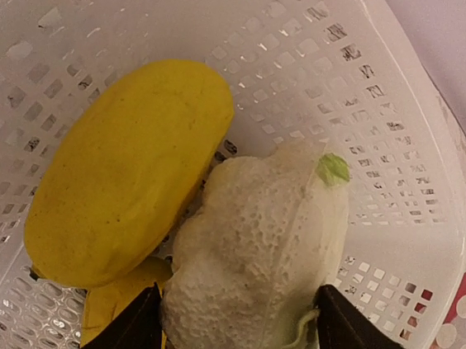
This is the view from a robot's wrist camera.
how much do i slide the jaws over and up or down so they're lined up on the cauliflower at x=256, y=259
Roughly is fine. 0 cm to the right and 3 cm up
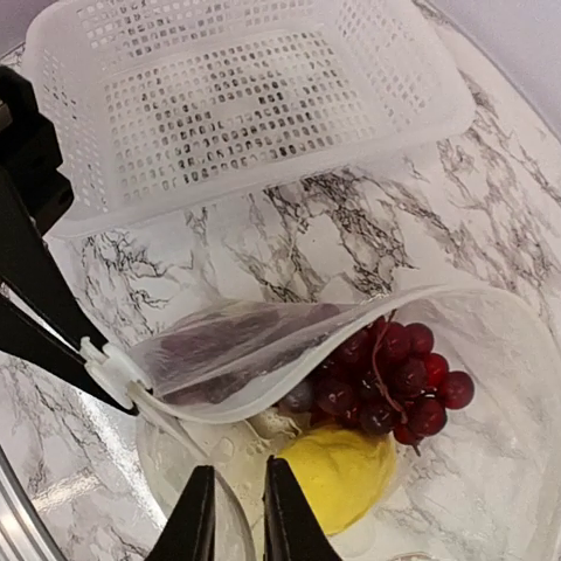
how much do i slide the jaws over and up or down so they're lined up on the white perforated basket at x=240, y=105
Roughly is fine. 1 cm to the right and 8 cm up
